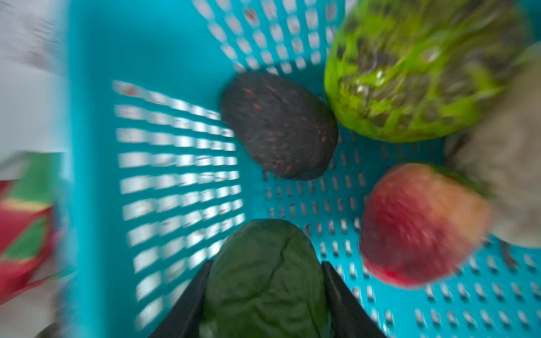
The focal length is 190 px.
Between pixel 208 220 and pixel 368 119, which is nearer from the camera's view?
pixel 368 119

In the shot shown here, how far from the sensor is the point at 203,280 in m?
0.077

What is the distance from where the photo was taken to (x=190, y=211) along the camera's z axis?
4.16 inches

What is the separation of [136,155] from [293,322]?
0.293ft

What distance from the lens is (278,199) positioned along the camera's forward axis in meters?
0.153

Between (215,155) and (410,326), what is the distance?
17.0 cm

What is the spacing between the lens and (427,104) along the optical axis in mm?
80

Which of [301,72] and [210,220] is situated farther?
[301,72]

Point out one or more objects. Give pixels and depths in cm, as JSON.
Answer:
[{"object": "basket", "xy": [96, 87], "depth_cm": 7.7}]

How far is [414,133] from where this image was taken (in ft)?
0.301

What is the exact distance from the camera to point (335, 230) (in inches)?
5.55

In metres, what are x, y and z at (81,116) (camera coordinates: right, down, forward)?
(-0.072, -0.017, 0.073)

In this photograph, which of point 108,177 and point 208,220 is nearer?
point 108,177

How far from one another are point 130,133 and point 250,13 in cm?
8.3

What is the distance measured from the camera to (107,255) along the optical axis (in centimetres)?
7.1

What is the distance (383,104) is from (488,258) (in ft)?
0.399

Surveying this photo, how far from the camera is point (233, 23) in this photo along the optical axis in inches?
4.11

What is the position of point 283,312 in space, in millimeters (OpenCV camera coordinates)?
(5, 46, 62)
